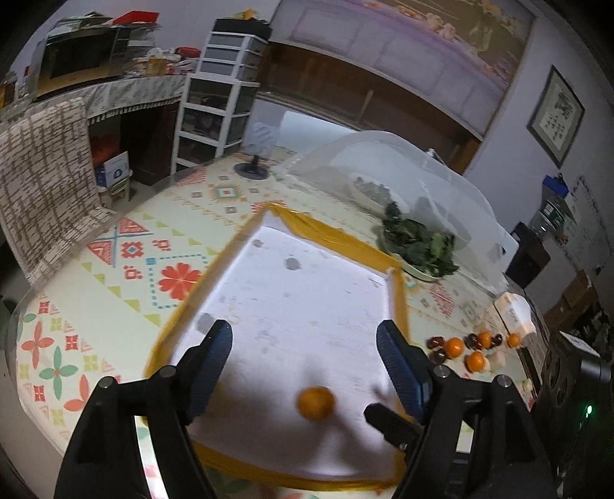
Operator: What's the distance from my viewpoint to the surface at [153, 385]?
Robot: It's 0.060 m away.
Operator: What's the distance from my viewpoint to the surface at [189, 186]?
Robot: It's 0.376 m away.
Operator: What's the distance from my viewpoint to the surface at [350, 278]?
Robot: It's 0.347 m away.
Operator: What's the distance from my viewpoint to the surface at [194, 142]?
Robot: It's 1.259 m away.
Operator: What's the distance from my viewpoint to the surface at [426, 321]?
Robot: It's 0.344 m away.
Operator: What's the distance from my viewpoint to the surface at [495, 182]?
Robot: It's 1.170 m away.
